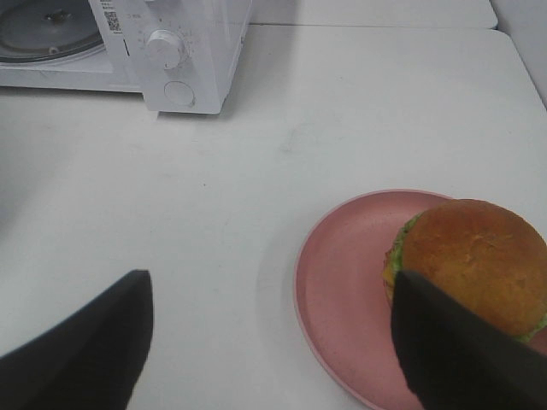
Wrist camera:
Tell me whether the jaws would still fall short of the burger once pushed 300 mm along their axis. no
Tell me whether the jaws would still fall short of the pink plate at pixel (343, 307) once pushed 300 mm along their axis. no
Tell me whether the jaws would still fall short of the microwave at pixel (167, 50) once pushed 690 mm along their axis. no
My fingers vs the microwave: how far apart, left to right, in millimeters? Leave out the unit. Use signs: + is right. -102
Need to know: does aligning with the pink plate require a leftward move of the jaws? no
